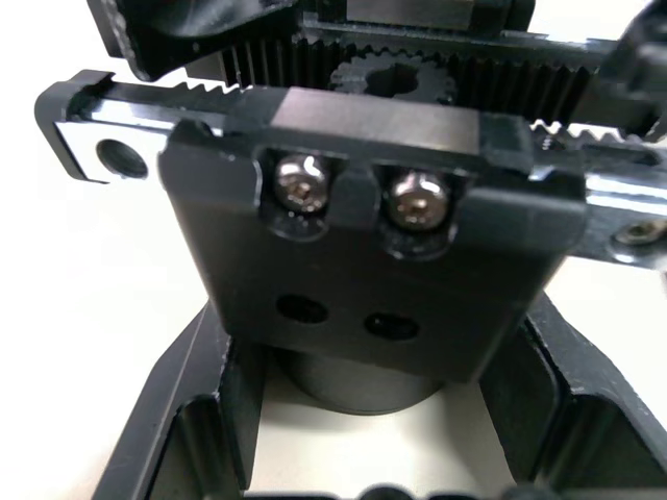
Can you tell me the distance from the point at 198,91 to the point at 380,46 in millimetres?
27

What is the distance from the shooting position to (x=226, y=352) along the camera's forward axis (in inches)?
2.56

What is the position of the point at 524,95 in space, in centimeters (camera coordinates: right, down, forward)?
(2.8, -2.2, 5.9)

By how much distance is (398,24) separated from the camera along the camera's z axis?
0.204ft

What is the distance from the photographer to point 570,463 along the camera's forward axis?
0.203 ft

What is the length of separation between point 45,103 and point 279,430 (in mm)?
69

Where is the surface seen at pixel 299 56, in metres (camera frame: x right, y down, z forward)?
(-0.005, -0.028, 0.061)

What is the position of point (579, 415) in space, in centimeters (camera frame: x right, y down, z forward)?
(3.5, 2.4, 5.8)

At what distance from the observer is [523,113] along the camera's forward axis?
61mm

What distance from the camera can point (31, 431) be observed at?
8.1 cm

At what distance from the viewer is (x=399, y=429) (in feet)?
0.272

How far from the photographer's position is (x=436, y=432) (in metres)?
0.083

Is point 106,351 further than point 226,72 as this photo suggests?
Yes

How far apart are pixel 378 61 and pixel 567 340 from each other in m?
0.051

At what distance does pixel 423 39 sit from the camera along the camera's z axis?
0.059 metres

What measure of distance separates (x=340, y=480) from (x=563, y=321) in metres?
0.050

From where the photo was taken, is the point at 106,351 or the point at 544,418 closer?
the point at 544,418

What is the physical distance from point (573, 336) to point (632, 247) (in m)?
0.018

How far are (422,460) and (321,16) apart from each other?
0.267 ft

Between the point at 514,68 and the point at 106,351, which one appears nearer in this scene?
the point at 514,68

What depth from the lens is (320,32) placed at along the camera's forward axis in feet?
0.199
